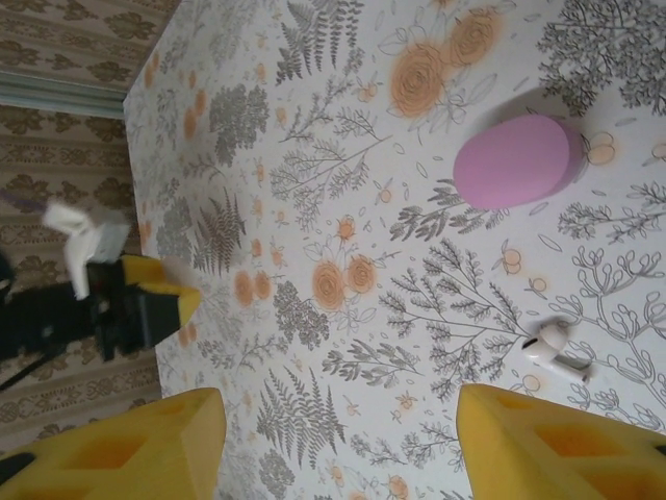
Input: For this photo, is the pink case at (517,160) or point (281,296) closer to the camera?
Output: The pink case at (517,160), I think.
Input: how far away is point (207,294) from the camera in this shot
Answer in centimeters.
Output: Looks like 52.9 centimeters.
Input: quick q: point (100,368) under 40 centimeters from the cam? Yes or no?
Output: No.
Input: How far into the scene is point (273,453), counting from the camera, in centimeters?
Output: 43.8 centimeters from the camera.
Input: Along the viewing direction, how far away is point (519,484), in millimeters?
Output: It's about 65 millimeters away.
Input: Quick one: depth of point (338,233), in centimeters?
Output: The depth is 33.0 centimeters.
